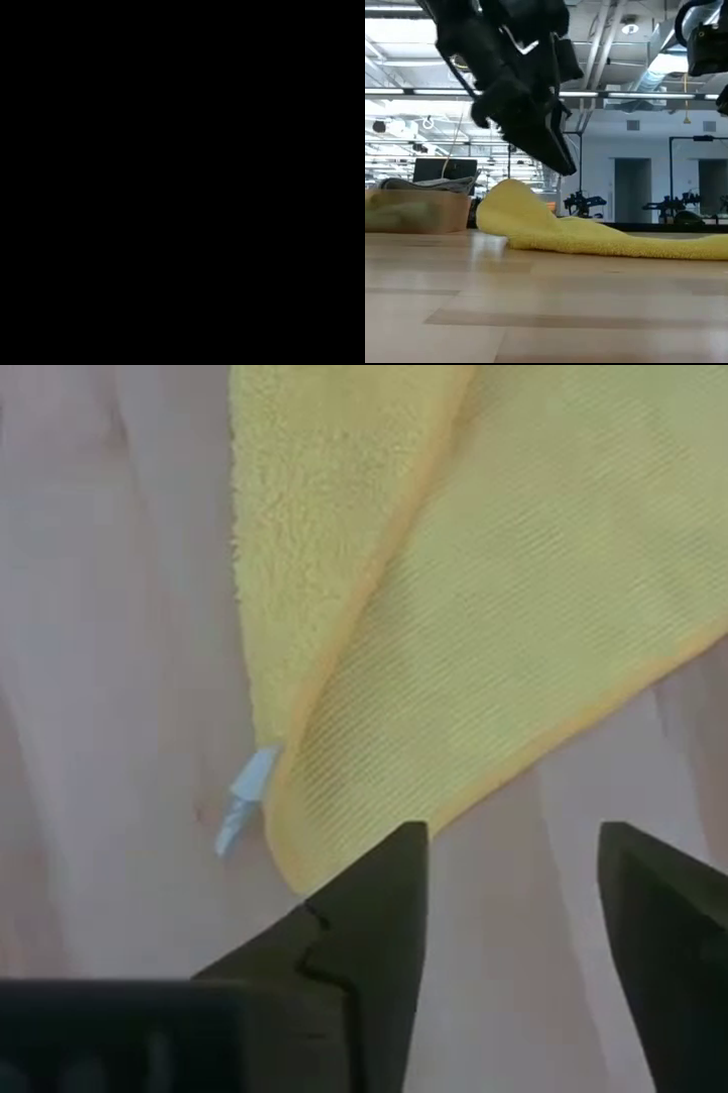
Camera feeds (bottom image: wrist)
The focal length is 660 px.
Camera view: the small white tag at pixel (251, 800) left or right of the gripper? Left.
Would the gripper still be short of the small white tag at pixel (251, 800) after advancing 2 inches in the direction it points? Yes.
